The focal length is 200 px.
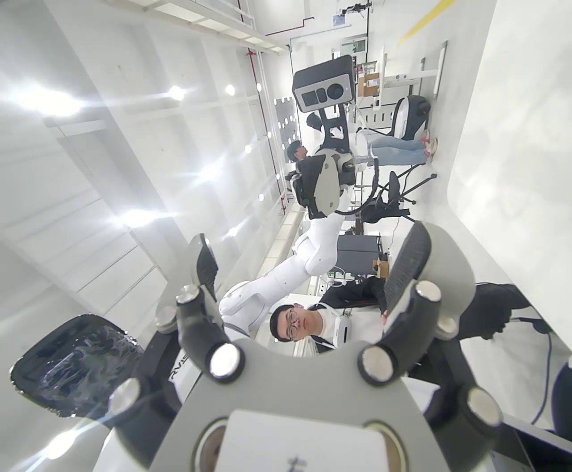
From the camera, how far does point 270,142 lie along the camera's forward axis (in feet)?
20.240

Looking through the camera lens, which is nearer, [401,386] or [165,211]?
[401,386]

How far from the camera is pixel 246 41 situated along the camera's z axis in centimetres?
518.8

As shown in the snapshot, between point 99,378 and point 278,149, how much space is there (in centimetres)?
644.1

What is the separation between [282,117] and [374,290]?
6273 mm

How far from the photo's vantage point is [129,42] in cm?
315.2

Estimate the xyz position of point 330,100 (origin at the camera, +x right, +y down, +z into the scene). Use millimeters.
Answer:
(31, -136, 226)

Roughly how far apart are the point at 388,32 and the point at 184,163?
5.163 meters

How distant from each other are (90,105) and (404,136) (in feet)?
14.224

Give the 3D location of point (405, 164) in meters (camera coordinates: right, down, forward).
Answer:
(1.246, -0.683, 2.408)

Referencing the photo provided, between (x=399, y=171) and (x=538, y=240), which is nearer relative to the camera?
(x=538, y=240)

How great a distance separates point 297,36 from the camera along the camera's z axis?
18.153 ft

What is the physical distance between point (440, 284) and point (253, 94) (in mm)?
6697

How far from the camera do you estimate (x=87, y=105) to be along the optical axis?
2.780 meters

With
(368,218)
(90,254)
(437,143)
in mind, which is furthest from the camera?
(90,254)

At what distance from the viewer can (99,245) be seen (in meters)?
3.030

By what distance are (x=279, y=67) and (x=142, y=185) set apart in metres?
5.019

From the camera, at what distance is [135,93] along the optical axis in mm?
3233

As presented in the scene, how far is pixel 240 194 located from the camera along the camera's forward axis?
5142mm

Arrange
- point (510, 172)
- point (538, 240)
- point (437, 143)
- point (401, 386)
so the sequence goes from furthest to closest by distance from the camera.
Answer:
point (437, 143), point (510, 172), point (538, 240), point (401, 386)

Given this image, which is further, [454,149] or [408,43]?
[408,43]

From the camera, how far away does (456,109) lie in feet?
5.841

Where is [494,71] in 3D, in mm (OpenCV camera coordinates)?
(299, -233, 311)
